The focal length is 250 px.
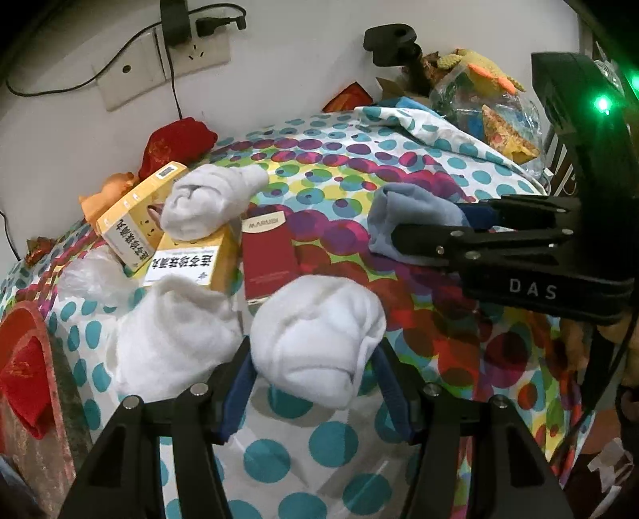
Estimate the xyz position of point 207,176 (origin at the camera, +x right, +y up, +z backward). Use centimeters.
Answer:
(-6.5, 6.0, -13.0)

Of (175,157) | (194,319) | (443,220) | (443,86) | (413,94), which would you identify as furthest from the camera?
(413,94)

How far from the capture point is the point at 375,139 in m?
0.26

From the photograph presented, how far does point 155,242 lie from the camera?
6.66 inches

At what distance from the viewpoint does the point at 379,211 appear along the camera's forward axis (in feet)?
0.46

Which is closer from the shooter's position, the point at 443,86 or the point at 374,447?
the point at 374,447

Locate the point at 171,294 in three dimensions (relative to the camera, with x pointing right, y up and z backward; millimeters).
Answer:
(-60, -8, -90)

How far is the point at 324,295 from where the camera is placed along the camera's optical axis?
0.10m

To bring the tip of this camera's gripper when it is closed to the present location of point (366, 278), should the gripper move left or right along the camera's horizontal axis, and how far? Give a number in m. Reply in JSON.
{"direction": "right", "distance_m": 0.033}

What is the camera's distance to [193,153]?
0.23 meters

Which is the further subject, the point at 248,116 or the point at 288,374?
the point at 248,116

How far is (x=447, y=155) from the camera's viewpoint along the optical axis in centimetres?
24.2

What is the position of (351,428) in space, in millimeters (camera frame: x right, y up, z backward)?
(18, -75, -103)

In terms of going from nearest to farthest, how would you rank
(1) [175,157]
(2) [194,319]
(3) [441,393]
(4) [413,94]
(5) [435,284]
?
(3) [441,393], (2) [194,319], (5) [435,284], (1) [175,157], (4) [413,94]

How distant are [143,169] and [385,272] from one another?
261 millimetres

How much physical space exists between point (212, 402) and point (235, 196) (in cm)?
10.9

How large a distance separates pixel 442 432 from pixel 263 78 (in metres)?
0.38

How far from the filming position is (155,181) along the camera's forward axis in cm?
15.1

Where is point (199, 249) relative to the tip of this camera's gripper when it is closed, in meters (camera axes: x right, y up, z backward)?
(-0.068, 0.051, -0.003)

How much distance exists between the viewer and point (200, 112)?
24.1 centimetres

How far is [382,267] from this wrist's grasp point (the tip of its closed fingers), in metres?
0.07

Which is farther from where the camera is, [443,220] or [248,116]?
[248,116]

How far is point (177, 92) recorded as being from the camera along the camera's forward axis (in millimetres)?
202

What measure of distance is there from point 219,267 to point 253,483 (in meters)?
0.12

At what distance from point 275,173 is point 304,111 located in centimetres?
17.3

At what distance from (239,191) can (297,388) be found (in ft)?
0.36

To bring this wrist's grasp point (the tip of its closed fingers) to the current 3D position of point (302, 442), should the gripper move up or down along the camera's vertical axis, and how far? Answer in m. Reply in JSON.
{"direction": "down", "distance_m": 0.047}
